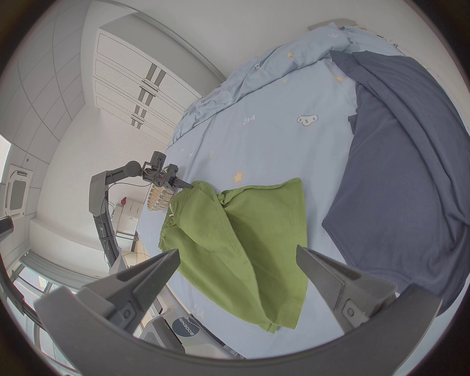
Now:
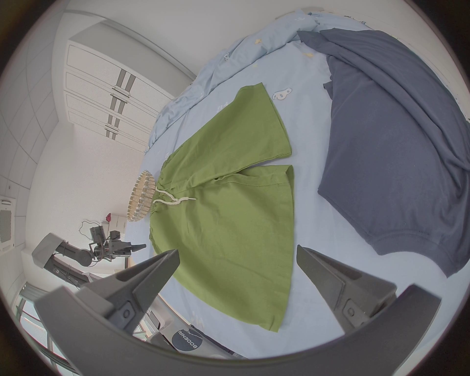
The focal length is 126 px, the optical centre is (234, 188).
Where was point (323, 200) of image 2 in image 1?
[325, 232]
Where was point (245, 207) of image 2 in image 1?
[257, 224]
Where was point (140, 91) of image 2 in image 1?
[169, 87]
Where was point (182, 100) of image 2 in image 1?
[210, 103]
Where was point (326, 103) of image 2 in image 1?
[347, 138]
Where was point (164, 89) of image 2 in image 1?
[193, 87]
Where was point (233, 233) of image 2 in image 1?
[242, 244]
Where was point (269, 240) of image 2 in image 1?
[271, 257]
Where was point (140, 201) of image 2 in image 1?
[161, 196]
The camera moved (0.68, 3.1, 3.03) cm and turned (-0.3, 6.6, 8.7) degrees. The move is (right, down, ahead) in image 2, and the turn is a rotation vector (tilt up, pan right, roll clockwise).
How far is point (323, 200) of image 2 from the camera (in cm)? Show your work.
Same point in image 1: (325, 232)
Lens distortion: too large to triangulate
Depth: about 15.2 cm
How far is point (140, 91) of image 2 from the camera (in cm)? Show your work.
Same point in image 1: (169, 87)
Lens distortion: too large to triangulate
Depth: about 92.5 cm
